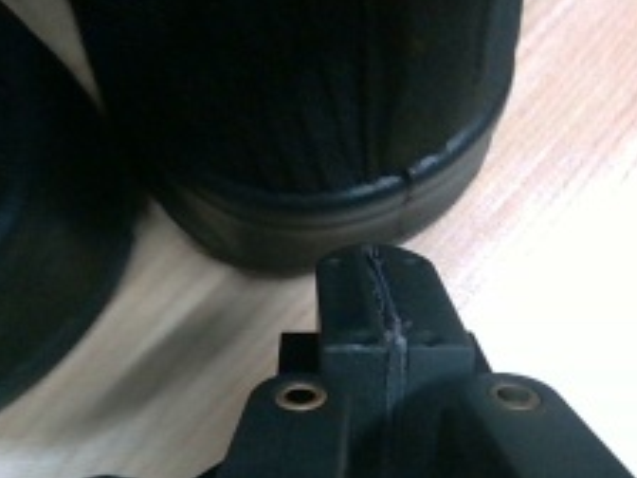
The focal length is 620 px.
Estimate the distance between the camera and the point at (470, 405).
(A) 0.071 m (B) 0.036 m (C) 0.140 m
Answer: (A) 0.071 m
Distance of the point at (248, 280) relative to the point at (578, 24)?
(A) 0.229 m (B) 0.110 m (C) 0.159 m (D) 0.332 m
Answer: (B) 0.110 m
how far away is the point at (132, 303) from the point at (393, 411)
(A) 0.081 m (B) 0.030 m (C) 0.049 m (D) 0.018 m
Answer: (A) 0.081 m
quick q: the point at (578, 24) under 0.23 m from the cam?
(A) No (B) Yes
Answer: (B) Yes
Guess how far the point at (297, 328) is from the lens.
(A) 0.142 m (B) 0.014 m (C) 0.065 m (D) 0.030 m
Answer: (A) 0.142 m
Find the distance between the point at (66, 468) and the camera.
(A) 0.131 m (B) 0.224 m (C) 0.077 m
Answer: (A) 0.131 m
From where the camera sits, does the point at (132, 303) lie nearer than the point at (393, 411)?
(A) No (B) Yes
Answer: (A) No
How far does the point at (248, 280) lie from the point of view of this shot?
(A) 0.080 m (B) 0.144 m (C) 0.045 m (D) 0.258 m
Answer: (B) 0.144 m
